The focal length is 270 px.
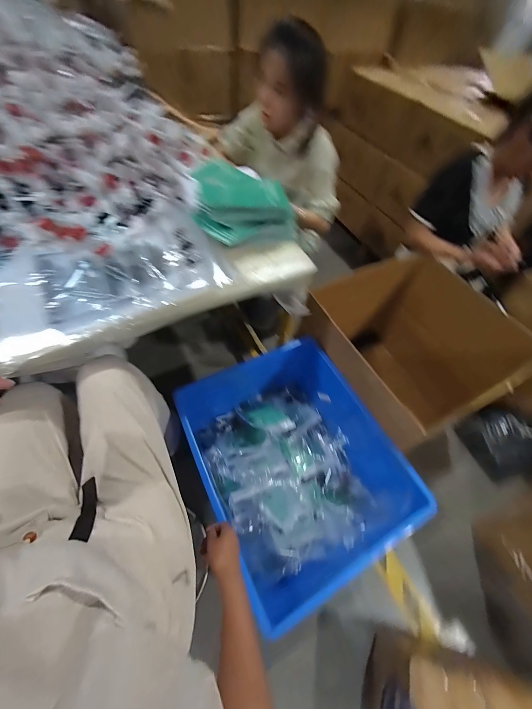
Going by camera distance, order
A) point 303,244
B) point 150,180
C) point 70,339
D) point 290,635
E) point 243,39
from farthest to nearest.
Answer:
point 243,39
point 303,244
point 290,635
point 150,180
point 70,339

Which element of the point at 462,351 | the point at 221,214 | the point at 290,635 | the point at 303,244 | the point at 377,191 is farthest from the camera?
the point at 377,191

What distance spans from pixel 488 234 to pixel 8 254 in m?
1.423

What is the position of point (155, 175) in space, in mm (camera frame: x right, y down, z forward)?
(-260, -421, 632)

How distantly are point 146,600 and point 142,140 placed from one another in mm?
804

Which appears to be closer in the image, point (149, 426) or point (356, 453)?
point (149, 426)

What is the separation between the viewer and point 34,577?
0.680ft

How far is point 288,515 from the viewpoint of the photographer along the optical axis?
0.823 meters

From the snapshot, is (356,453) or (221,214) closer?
(221,214)

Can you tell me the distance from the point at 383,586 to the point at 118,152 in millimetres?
1381

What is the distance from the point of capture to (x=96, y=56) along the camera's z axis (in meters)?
0.817

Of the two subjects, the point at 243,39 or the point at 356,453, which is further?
the point at 243,39

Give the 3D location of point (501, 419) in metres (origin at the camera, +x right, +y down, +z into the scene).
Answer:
(0.970, 0.265, 1.105)

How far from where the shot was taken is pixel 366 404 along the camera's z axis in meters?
0.965

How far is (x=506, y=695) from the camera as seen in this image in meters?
0.645

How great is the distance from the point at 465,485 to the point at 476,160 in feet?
4.063

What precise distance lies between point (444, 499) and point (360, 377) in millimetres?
590

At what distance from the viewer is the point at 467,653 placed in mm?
794

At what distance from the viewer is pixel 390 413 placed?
0.918 metres

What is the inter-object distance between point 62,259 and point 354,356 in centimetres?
84.4

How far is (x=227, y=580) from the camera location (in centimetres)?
45.2

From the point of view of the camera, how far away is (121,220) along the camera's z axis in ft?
1.944

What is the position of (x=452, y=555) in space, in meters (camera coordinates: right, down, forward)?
(0.644, 0.692, 0.928)
